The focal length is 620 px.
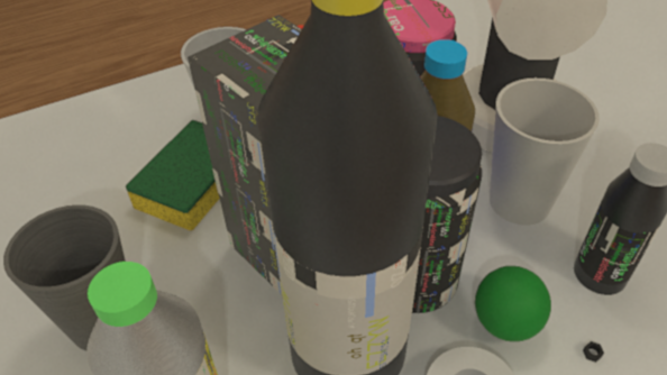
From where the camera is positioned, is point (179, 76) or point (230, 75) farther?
point (179, 76)

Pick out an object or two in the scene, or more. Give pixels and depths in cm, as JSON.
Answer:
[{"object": "ball", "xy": [512, 303], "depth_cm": 43.5}, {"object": "bottle", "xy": [155, 365], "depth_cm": 32.9}]

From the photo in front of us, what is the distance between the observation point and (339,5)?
244 mm

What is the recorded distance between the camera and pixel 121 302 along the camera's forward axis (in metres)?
0.308

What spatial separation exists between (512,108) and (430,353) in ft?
0.717

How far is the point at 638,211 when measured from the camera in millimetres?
426

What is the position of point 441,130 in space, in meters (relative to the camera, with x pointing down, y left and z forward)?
(-0.038, -0.073, 0.412)

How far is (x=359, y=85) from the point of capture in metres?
0.261

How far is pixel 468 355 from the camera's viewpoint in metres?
0.445

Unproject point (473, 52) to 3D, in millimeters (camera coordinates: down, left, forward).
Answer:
(-163, -169, 733)

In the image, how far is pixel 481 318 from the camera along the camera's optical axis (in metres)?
0.456

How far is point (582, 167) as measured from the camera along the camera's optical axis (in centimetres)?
59.7

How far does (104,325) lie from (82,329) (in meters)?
0.140

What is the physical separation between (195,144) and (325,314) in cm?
28.0

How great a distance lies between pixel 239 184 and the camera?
1.466 feet

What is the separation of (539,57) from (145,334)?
15.50 inches
